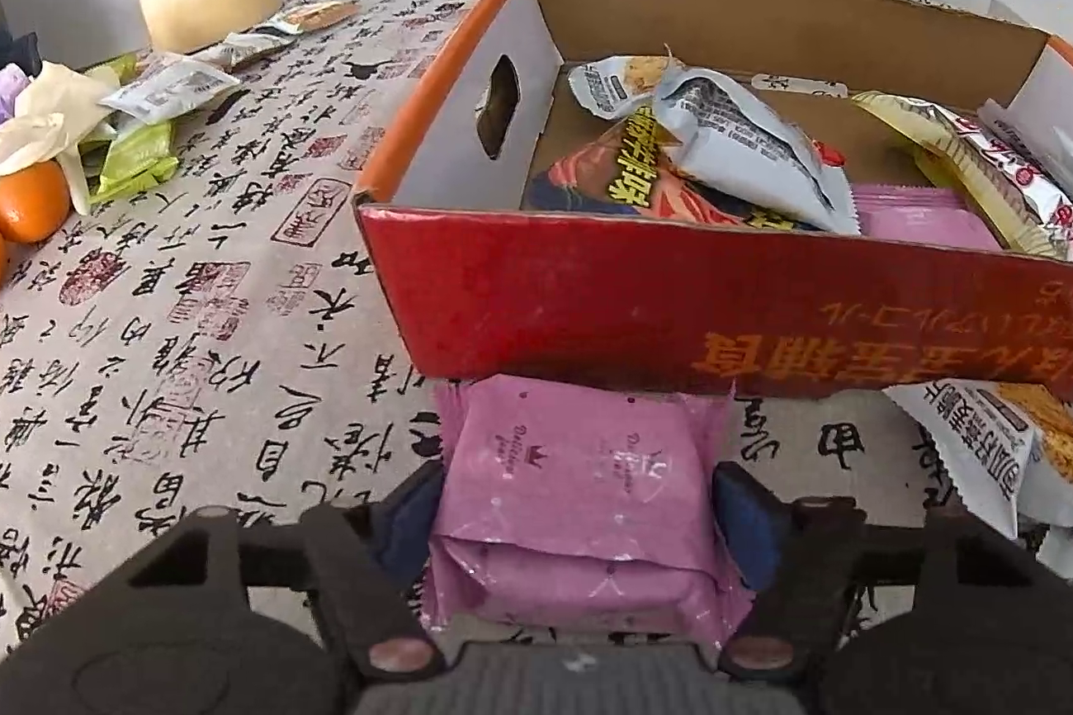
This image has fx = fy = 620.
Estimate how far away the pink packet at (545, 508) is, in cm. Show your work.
True span ≈ 6.1 cm
Edges: (440, 499), (715, 523)
Apparent span = √((715 − 440)² + (523 − 499)²) = 276 px
Distance = focal length × true span / apparent span = 620 × 6.1 / 276 = 13.7 cm
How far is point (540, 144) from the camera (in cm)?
28.0
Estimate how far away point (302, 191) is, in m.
0.27
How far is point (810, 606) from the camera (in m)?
0.07
